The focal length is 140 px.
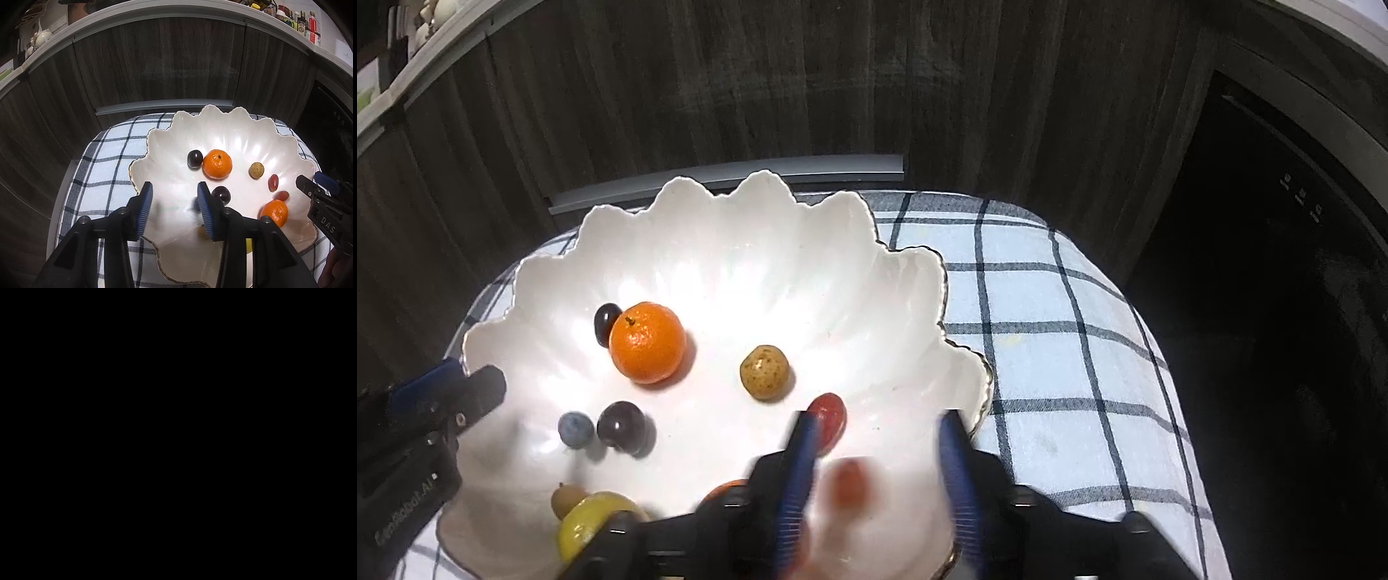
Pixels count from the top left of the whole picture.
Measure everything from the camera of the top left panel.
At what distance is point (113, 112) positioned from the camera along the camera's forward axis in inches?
19.90

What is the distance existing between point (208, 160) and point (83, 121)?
0.611 meters

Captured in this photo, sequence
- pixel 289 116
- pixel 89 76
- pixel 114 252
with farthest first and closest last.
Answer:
pixel 289 116 → pixel 89 76 → pixel 114 252

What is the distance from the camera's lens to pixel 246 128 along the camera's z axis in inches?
9.15

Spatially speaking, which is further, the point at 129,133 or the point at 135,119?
the point at 135,119

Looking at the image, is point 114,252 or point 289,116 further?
point 289,116

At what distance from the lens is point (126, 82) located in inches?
16.60

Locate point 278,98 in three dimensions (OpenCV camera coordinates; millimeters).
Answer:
(467, -235, 445)

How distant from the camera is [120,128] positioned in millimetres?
306

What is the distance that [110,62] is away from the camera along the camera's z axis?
1.160 ft

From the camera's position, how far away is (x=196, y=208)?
0.179 m

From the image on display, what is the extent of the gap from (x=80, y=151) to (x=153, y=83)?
610 mm

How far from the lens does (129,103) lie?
49.1 centimetres

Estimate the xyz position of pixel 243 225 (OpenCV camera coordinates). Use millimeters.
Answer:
(39, 42, 62)

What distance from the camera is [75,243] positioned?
4.5 cm

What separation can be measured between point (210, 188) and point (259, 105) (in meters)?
0.502

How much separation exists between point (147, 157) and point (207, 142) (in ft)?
0.383
